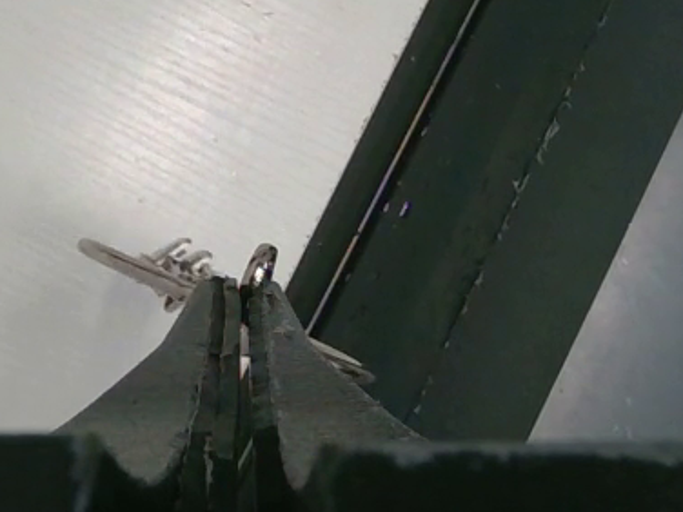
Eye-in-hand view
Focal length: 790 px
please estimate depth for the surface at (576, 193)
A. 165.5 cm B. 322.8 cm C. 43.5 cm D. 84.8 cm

C. 43.5 cm

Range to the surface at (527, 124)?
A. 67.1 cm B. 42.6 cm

B. 42.6 cm

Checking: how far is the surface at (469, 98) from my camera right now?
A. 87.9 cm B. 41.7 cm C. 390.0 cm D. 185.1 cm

B. 41.7 cm

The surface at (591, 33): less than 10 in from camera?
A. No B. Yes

A. No

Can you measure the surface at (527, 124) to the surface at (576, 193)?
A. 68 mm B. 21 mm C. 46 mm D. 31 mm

C. 46 mm

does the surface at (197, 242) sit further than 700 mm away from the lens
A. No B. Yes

A. No

